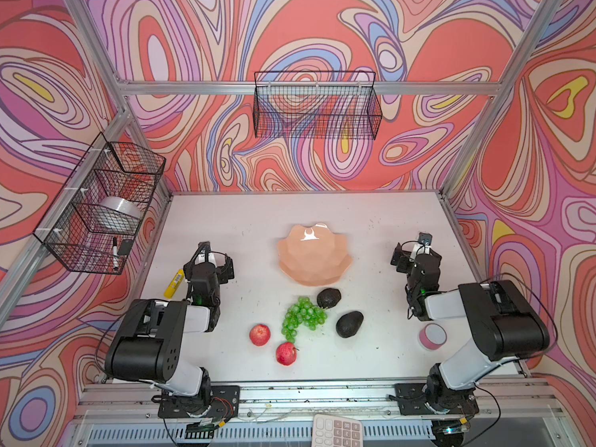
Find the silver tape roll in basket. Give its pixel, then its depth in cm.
(112, 209), 70.1 cm
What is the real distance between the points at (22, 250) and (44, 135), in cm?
25.8
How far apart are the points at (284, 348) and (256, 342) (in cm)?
8.5
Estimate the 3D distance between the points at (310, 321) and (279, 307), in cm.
11.8
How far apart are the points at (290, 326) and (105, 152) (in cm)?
71.6
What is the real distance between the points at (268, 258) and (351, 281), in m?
0.296
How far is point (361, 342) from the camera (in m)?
0.852
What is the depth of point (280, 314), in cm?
90.1
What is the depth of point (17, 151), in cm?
59.2
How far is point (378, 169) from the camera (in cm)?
118.5
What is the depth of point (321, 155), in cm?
114.9
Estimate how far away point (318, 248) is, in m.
1.040
